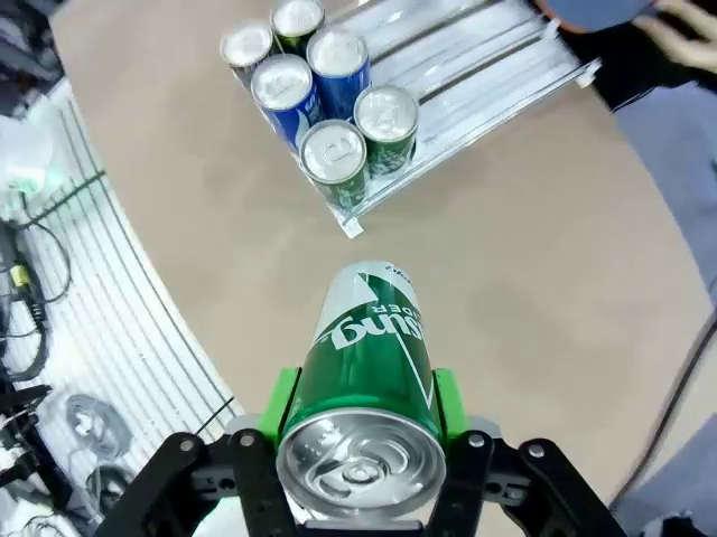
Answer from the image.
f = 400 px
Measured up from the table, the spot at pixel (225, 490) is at 34.8 centimeters.
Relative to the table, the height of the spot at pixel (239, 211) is 0.0 centimeters.
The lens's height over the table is 44.2 centimeters.
